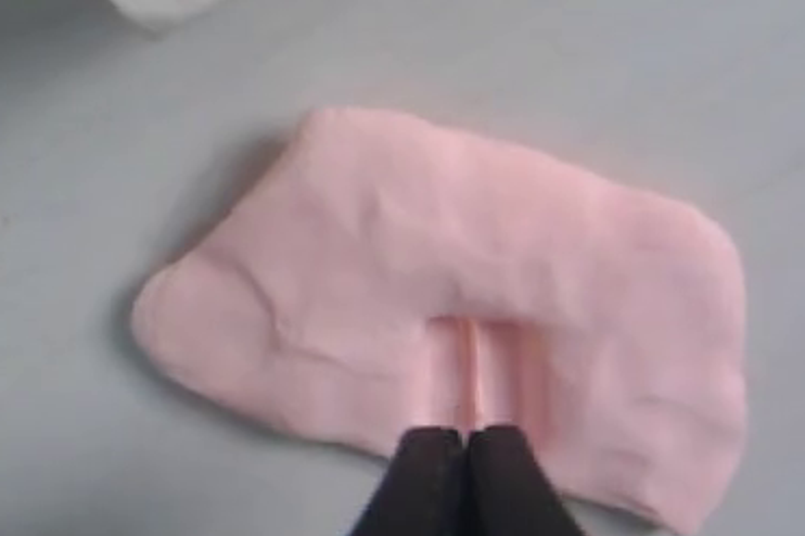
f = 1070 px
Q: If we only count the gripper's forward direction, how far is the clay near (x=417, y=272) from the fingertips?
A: The clay near (x=417, y=272): 3.1cm.
